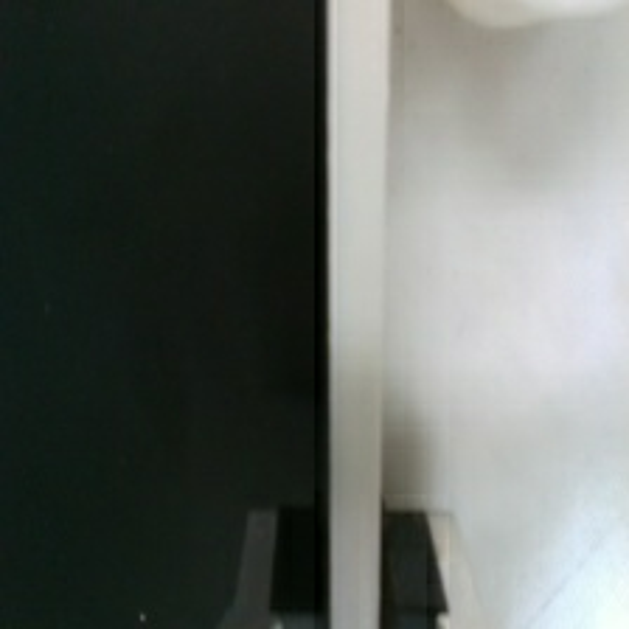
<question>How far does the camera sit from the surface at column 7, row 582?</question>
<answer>About 12.1 centimetres.</answer>
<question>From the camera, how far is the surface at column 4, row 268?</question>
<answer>I'd estimate 10.4 centimetres.</answer>
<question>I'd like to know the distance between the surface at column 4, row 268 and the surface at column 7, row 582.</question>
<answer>My estimate is 5.2 centimetres.</answer>
